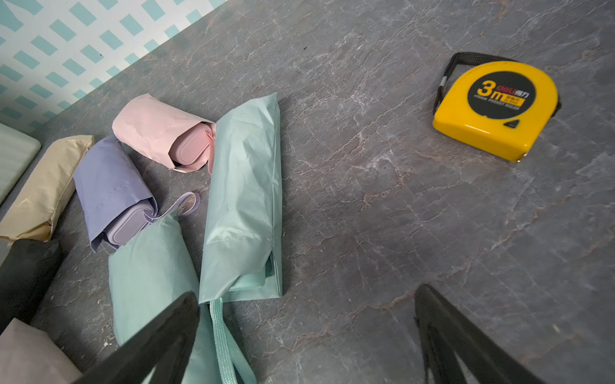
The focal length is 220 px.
how far away is pixel (225, 80) from the camera in this shot
No need to be exact. Spell it out. Three hundred sixteen millimetres.
What's the distance from my viewpoint to pixel (245, 43)? No need to be exact. Spell it out. Three hundred thirty-two millimetres.
Depth order question: does pixel (57, 237) come after pixel (369, 13) going away from the camera? Yep.
What's the distance from my viewpoint to pixel (351, 273)? No need to be exact. Spell it out. One hundred sixty-one millimetres.
If you measured straight from pixel (189, 67) to pixel (369, 13) with a ruler, what would you get? No need to be exact. Spell it out. Two hundred ninety-eight millimetres.
Could you estimate how far pixel (189, 67) is from the camera? No need to be exact. Spell it out. Three hundred seventy millimetres.
